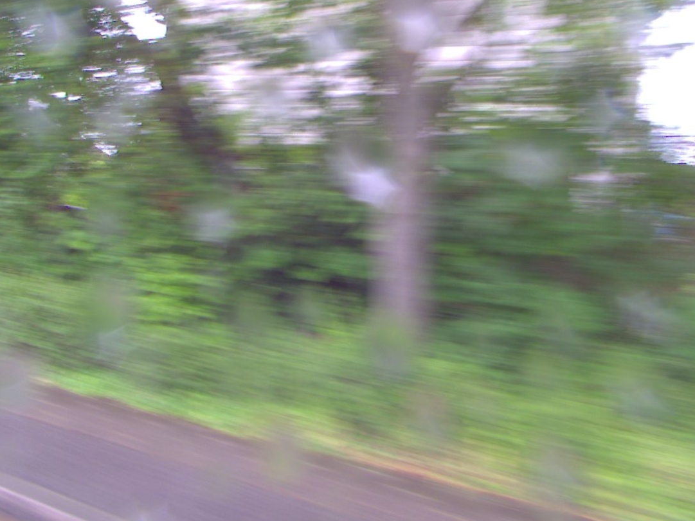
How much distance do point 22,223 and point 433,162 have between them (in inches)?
251

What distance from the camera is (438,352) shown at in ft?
21.2

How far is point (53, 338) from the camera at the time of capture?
6.99 metres

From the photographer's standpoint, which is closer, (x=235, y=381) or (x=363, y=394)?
(x=363, y=394)

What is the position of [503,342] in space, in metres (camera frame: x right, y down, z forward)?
(1.59, 0.82, 6.55)

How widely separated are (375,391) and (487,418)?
927mm

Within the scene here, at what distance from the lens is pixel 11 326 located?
6.89 meters

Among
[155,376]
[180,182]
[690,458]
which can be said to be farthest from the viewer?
[180,182]

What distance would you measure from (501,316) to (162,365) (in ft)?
12.1

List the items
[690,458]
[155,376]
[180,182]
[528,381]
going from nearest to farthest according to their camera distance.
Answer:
[690,458]
[155,376]
[528,381]
[180,182]

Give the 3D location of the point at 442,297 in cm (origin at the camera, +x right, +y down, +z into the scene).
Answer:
(103, 39, 699)

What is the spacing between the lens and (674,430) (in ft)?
19.5

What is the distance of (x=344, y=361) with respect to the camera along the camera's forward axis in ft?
18.2

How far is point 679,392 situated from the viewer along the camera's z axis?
20.5 ft

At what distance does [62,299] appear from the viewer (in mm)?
6845

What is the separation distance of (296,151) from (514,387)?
4.89 meters

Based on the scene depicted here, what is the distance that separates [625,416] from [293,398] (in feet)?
10.3

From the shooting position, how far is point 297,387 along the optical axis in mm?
6000

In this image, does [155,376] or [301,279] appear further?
[301,279]

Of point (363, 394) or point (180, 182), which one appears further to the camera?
point (180, 182)

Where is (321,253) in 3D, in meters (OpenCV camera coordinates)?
(-0.31, -0.08, 7.40)

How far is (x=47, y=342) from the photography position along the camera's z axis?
689 centimetres

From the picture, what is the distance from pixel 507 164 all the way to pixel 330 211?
1883 mm
